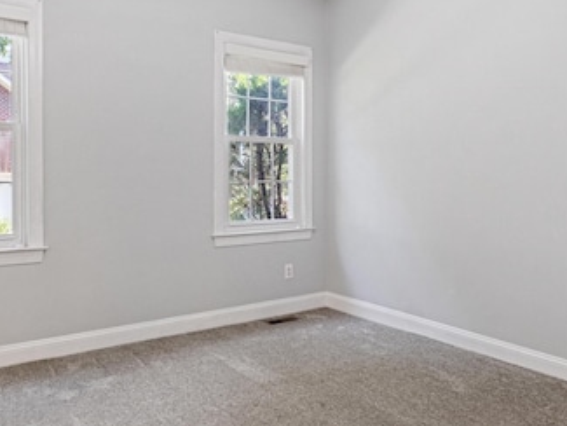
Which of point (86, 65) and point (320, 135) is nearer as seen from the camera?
point (86, 65)

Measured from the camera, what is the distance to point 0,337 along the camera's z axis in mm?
3240

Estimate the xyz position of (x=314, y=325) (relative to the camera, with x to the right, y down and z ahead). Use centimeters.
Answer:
(24, 84, 406)

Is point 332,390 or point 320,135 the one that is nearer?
point 332,390

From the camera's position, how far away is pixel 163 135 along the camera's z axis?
12.3 ft

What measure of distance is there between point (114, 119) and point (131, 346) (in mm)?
1509

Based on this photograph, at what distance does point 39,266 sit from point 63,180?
1.79 feet

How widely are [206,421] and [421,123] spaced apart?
2393 millimetres

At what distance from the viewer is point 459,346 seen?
3498 millimetres

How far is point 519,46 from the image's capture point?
10.0ft

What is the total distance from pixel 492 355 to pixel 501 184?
3.49 ft

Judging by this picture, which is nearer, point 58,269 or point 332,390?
point 332,390

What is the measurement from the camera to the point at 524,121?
10.1 ft

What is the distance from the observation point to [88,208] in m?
3.48

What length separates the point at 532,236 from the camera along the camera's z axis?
3074 mm

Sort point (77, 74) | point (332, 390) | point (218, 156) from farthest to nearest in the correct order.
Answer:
point (218, 156), point (77, 74), point (332, 390)

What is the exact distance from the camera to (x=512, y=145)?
3148 mm

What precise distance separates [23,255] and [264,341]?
162 centimetres

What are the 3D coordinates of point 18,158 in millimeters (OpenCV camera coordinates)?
(-1615, -343, 3273)

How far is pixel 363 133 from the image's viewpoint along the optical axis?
13.8 ft

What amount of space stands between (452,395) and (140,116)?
8.53 ft

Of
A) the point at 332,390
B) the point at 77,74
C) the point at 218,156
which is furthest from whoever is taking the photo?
the point at 218,156

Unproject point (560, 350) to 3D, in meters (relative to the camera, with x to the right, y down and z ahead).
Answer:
(1.56, 0.76, 2.97)
